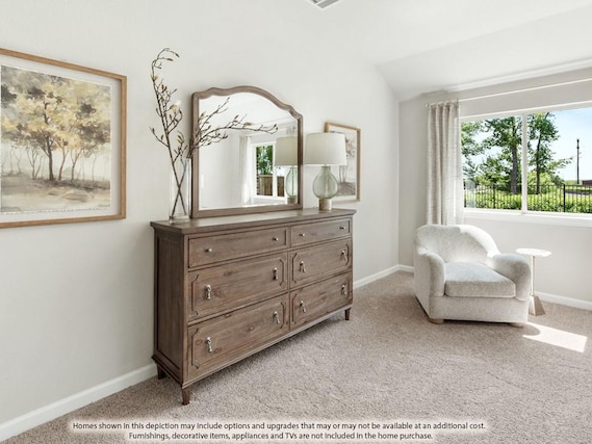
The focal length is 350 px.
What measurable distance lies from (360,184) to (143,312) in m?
2.80

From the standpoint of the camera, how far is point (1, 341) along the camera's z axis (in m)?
1.65

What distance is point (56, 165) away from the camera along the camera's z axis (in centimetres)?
177

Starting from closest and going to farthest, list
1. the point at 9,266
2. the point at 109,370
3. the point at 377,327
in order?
the point at 9,266 < the point at 109,370 < the point at 377,327

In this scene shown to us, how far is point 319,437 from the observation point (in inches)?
69.0

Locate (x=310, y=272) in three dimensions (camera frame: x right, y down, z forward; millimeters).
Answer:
(111, 397, 2760)

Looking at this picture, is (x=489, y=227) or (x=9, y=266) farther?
(x=489, y=227)

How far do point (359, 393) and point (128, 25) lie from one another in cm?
253

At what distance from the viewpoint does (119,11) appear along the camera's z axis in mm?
1965

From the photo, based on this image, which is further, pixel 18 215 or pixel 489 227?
pixel 489 227

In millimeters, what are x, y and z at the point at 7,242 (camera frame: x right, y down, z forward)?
(-1380, 100, 1656)

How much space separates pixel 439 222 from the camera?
4435 millimetres

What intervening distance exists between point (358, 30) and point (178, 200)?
2.51 metres

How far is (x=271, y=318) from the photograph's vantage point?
2.44 metres

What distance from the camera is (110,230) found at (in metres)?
2.00

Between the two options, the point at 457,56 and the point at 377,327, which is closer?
the point at 377,327

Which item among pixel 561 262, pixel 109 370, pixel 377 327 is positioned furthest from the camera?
pixel 561 262

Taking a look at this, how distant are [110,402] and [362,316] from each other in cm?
216

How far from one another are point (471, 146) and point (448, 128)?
0.37 metres

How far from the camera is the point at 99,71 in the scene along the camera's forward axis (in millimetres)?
1876

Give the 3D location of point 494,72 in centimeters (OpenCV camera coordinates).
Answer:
(217, -164, 393)

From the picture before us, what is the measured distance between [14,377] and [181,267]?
3.08ft

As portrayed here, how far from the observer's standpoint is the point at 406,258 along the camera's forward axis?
4968mm
